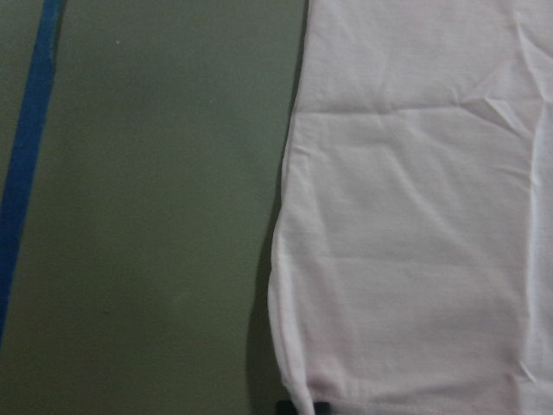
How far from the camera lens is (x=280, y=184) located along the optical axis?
0.165 meters

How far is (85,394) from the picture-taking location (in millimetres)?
149

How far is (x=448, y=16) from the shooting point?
179 mm

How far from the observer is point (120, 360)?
152mm

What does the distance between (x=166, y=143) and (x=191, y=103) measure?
2.0 centimetres

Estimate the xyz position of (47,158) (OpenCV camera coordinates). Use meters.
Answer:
(-0.090, -0.020, 0.159)

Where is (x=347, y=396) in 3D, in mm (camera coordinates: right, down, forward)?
(28, 72, 156)

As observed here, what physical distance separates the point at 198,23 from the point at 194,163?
6.1cm

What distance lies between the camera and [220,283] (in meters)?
0.158

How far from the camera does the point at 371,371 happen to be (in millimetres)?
158

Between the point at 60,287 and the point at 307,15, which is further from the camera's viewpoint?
the point at 307,15

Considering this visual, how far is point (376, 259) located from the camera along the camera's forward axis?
16.3 centimetres

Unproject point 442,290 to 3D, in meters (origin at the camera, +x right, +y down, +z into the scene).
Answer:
(0.068, 0.033, 0.164)

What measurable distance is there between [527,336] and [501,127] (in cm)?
8.9

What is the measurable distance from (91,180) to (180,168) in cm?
3.5

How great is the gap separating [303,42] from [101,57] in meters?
0.085

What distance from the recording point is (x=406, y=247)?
6.49 inches

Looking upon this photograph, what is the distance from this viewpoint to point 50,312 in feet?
0.498

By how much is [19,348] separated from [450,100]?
200 mm

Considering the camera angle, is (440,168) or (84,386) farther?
(440,168)

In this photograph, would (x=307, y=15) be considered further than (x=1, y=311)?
Yes
